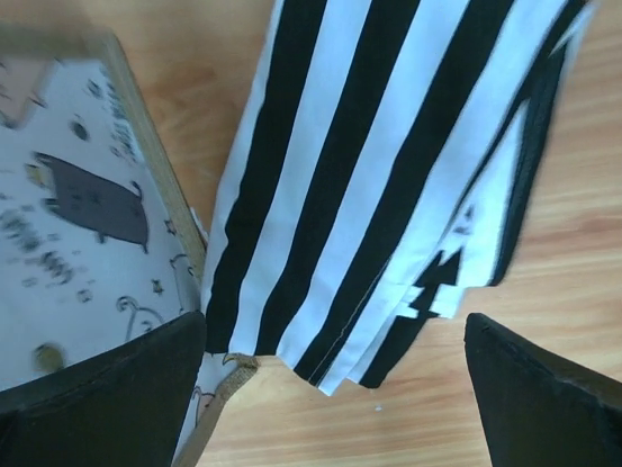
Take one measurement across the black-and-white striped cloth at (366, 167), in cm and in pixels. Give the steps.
Physical span: about 16.0 cm
Edges: (240, 125), (522, 219)
Span in the image = sqrt((522 - 240)^2 + (219 - 125)^2) = 297 px
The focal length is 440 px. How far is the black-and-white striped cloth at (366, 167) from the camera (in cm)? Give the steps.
Distance from the camera = focal length * physical span / span in the image = 440 * 16.0 / 297 = 23.7 cm
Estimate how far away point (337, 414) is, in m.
0.313
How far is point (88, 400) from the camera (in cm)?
8.5
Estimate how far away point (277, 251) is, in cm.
24.9
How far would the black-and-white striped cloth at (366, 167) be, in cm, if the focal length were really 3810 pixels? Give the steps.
Distance from the camera = focal length * physical span / span in the image = 3810 * 16.0 / 297 = 205.3 cm
